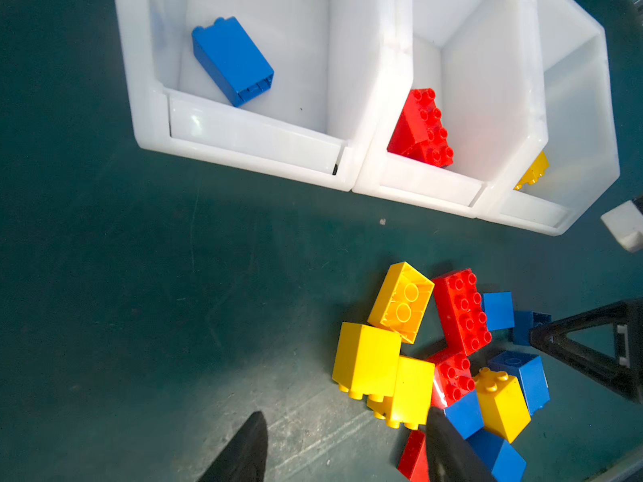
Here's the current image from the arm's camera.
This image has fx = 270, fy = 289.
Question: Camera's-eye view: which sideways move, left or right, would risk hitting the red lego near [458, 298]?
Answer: right

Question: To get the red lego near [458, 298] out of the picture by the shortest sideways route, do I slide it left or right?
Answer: right

